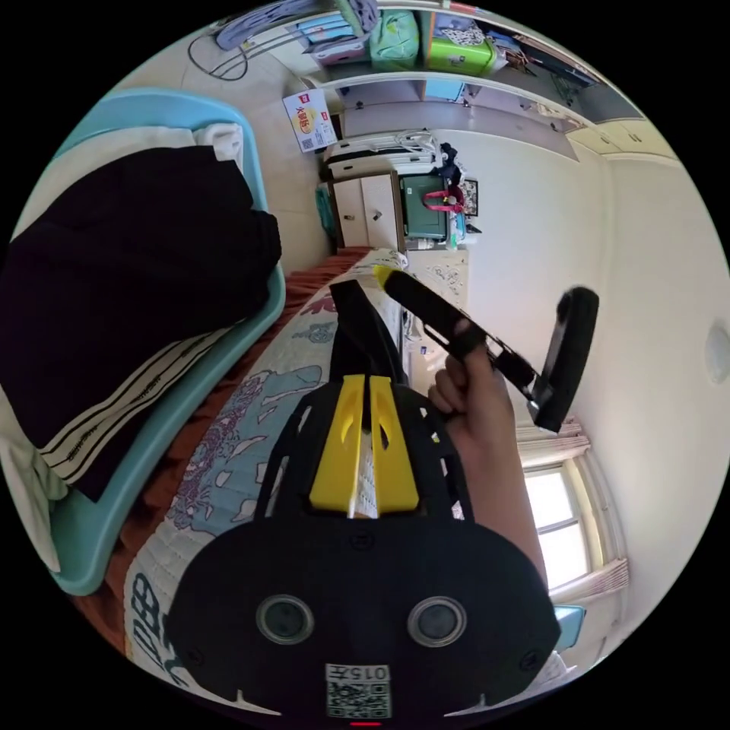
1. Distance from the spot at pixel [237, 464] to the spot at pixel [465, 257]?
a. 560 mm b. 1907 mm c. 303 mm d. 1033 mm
b
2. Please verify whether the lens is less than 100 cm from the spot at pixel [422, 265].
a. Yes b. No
b
